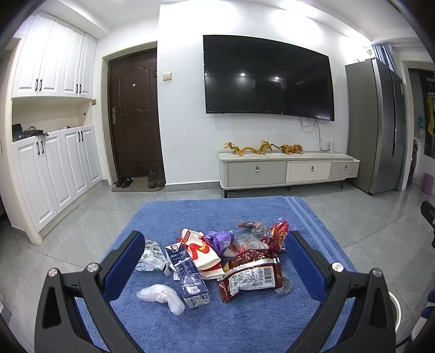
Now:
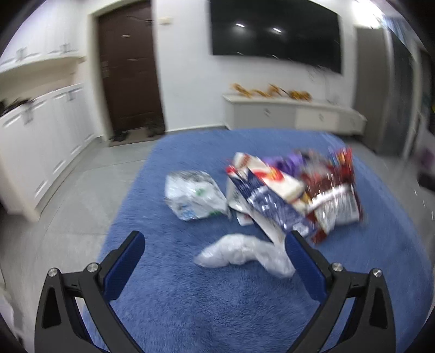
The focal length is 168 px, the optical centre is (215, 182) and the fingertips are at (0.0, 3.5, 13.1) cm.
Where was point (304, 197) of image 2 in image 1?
[226, 267]
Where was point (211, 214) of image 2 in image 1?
[155, 270]
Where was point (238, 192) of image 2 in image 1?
[170, 259]
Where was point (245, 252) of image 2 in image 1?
[162, 295]
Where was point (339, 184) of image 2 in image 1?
[263, 257]
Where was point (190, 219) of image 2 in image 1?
[143, 270]
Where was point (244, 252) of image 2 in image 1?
[162, 296]
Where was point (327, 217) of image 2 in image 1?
[234, 283]
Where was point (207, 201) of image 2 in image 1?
[151, 262]
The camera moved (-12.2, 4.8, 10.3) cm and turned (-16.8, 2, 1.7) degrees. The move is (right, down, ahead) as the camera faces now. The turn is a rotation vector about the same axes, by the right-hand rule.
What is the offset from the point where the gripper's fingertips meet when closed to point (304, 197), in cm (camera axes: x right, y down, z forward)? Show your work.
In image 1: (226, 267)
Lens distortion: too large to triangulate
Depth by eye ≈ 22.9 cm
Right of the camera ≈ 13.7 cm
Down from the camera ≈ 2.3 cm
Offset = (right, down, depth) - fingertips = (13.7, 2.3, 22.9) - (0.0, 3.5, 13.1) = (13.7, -1.2, 9.8) cm
Is that point where the fingertips would close? no
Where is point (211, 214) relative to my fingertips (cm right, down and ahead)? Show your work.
In image 1: (155, 270)
Lens distortion: too large to triangulate
Depth by eye ≈ 22.1 cm
Right of the camera = (x - centre x) · depth / focal length = (211 - 215) · 22.1 / 168 = -0.5 cm
Down from the camera = (y - centre y) · depth / focal length = (214 - 182) · 22.1 / 168 = 4.2 cm
Offset = (right, down, depth) - fingertips = (-0.5, 4.2, 22.1) - (0.0, 3.5, 13.1) = (-0.5, 0.7, 9.0) cm
Is that point where the fingertips would close? no
